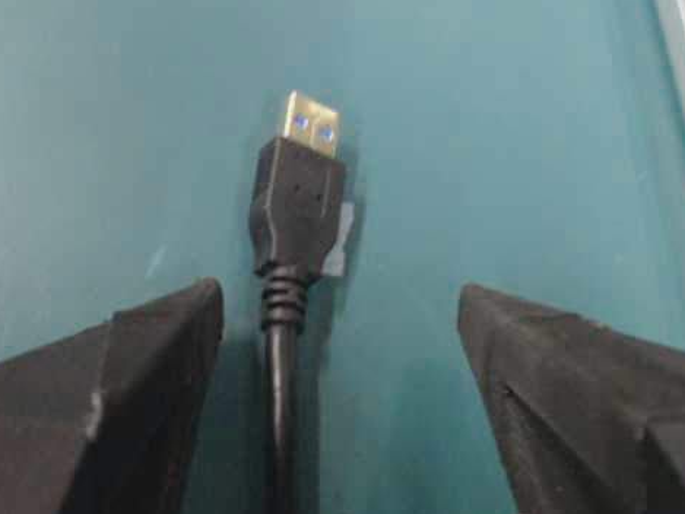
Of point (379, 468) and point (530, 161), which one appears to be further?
point (530, 161)

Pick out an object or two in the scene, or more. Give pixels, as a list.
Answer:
- wire (295, 216)

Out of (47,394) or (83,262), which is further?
(83,262)

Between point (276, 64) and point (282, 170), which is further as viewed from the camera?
point (276, 64)

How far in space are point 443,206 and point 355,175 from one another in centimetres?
1.8

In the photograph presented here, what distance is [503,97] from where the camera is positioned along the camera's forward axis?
205 mm

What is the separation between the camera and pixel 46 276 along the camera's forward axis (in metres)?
0.162

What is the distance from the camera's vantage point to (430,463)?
155 mm

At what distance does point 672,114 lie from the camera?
0.207 meters

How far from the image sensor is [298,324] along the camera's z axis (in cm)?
16.9

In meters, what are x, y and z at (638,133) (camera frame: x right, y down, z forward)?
(0.062, -0.026, 0.203)

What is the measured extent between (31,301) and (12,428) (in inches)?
3.32

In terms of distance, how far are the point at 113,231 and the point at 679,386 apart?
0.107 m

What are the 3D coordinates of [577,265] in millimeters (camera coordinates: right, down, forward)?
(45, 2, 183)

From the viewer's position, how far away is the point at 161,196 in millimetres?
174

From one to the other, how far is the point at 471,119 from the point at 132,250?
0.255 ft

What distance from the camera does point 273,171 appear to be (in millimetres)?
158

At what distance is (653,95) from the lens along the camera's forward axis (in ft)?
0.688
